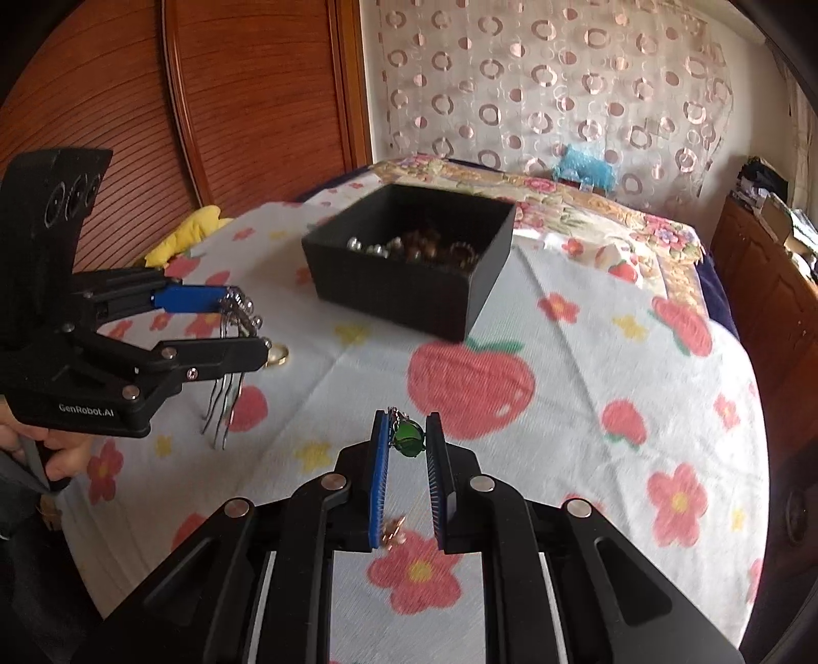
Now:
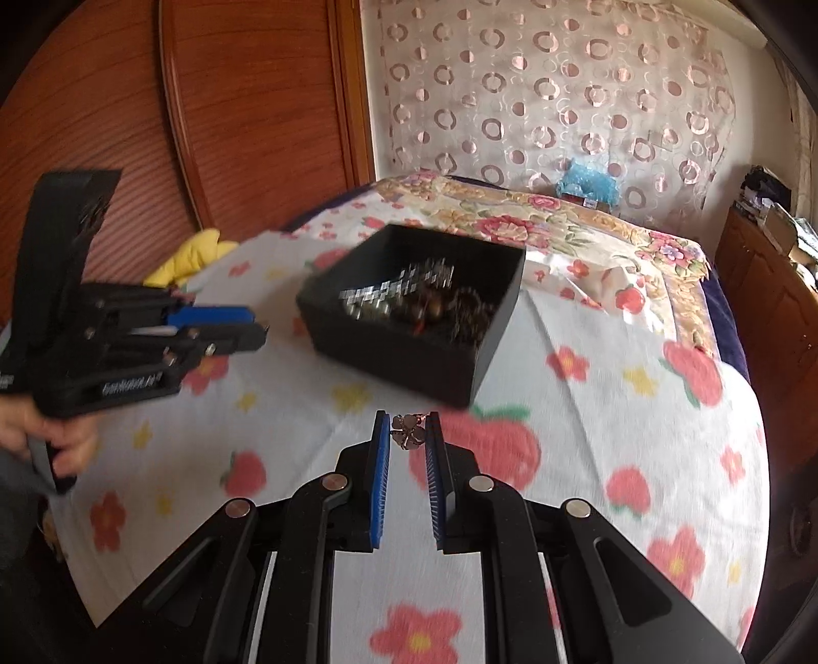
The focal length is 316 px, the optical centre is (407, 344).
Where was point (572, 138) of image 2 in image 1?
[568, 124]
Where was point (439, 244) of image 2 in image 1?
[435, 202]
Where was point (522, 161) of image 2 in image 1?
[519, 146]
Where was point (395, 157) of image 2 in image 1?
[393, 141]
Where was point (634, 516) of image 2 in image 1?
[631, 447]
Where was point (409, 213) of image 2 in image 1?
hidden
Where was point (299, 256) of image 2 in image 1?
[301, 220]
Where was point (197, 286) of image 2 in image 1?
[201, 251]
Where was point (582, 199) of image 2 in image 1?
[578, 184]
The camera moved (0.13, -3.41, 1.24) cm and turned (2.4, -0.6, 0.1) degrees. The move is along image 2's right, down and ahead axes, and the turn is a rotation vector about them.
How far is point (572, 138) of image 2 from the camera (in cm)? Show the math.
Same point in image 1: (568, 124)
Lens distortion: too large to triangulate
Estimated depth ≈ 135.6 cm
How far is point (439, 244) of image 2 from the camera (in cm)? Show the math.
Same point in image 1: (435, 202)
Lens distortion: too large to triangulate
Estimated depth ≈ 26.0 cm
